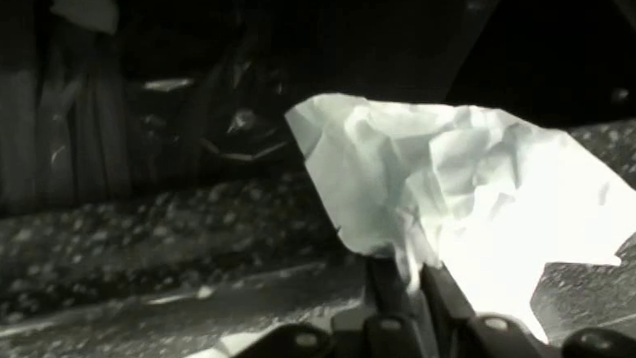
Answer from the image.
What's the distance to the crumpled paper at (477, 186) from the camera position? A rough figure will do.

7 in.

Which is the more distant of pixel (57, 117) and pixel (294, 243)?

Pixel (57, 117).

Need depth of pixel (130, 225) from the camera. A rough figure will do.

7 in.

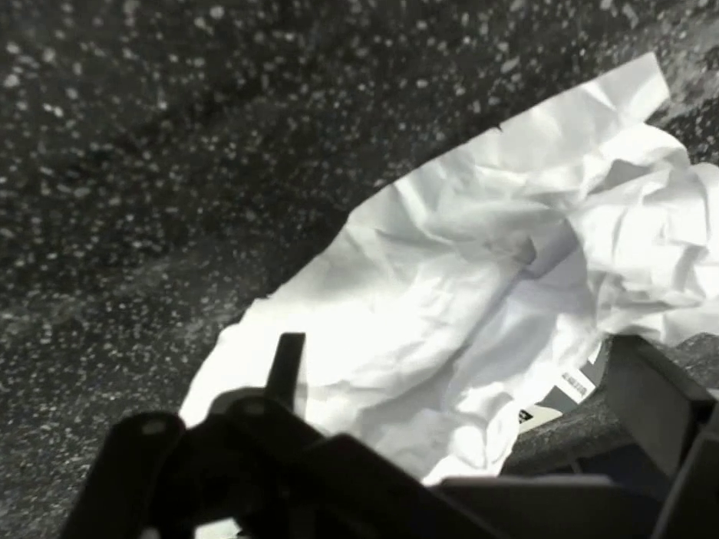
What's the distance to pixel (341, 495) from the camera position? A rough figure will do.

3 in.

Which is the more distant of the countertop at (50, 187) and the crumpled paper at (510, 277)?

The crumpled paper.

Need depth of pixel (338, 443) from the camera. A rough figure will do.

4 in.

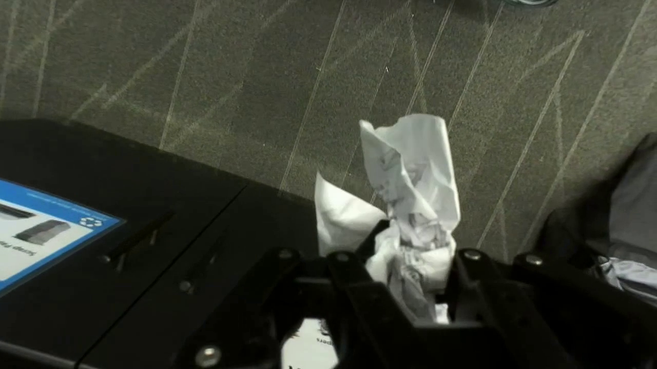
What's the distance to pixel (638, 273) from the camera position? A rough figure will do.

31 in.

Which is the more distant of pixel (539, 103) and the paper wad at (418, 204)?

Pixel (539, 103).

Need depth of pixel (275, 346) from the camera. A rough figure will do.

4 in.

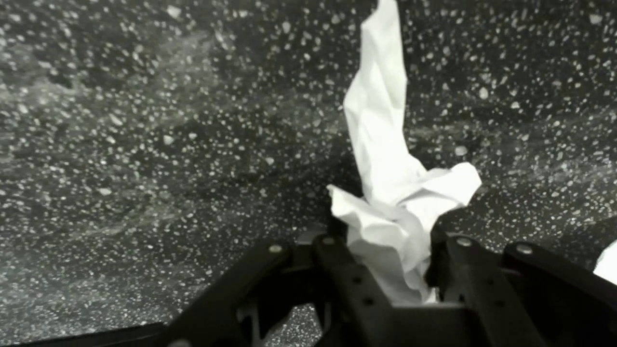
What's the distance to the crumpled white paper at (385, 145) from the camera position? A rough figure will do.

5 in.

Which is the more distant of pixel (274, 154) and pixel (348, 248)?

Pixel (274, 154).

Need depth of pixel (573, 124) from the camera. A rough figure will do.

6 in.

